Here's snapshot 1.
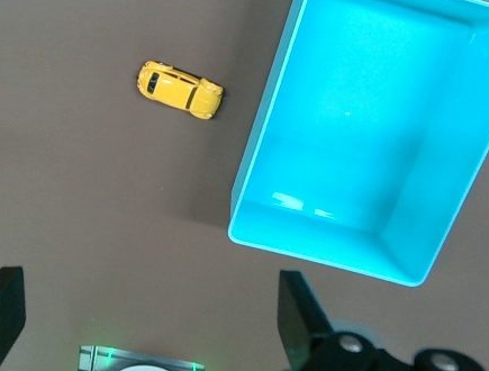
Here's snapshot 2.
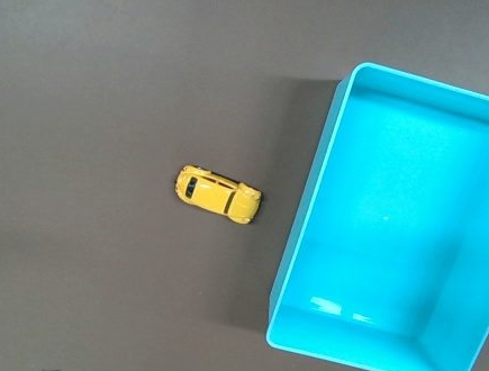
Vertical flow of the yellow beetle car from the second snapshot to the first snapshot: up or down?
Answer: up
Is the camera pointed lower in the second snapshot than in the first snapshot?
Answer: no
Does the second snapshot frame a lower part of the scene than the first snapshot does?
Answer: no
